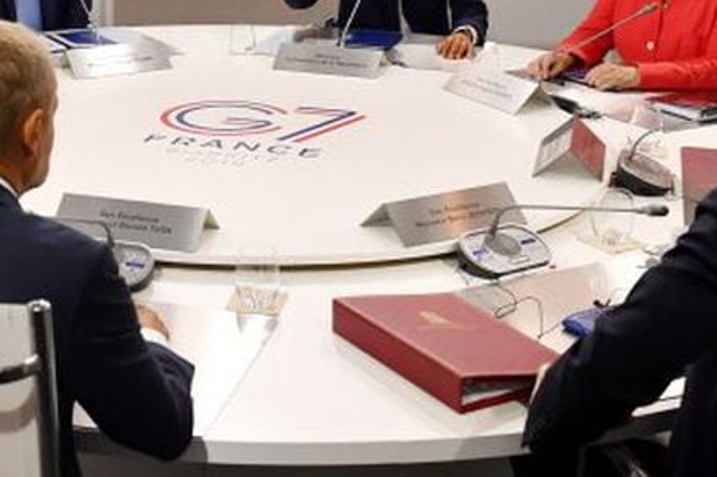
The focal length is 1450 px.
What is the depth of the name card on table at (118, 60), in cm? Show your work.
Endpoints: (67, 65), (168, 54)
True size ≈ 28.1 cm
Apparent size = sqrt((168 - 67)^2 + (65 - 54)^2) = 102 px
Depth = focal length * true size / apparent size = 1450 * 28.1 / 102 = 399.5 cm
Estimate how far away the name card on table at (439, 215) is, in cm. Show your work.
Endpoints: (363, 226), (515, 199)
True size ≈ 28.4 cm
Apparent size = sqrt((515 - 363)^2 + (226 - 199)^2) = 154 px
Depth = focal length * true size / apparent size = 1450 * 28.4 / 154 = 267.4 cm
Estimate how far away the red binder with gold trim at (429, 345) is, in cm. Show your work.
Endpoints: (352, 296), (526, 400)
True size ≈ 30.1 cm
Apparent size = sqrt((526 - 352)^2 + (400 - 296)^2) = 203 px
Depth = focal length * true size / apparent size = 1450 * 30.1 / 203 = 215.0 cm
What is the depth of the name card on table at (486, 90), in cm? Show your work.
Endpoints: (453, 74), (530, 100)
True size ≈ 20.6 cm
Apparent size = sqrt((530 - 453)^2 + (100 - 74)^2) = 81 px
Depth = focal length * true size / apparent size = 1450 * 20.6 / 81 = 368.8 cm
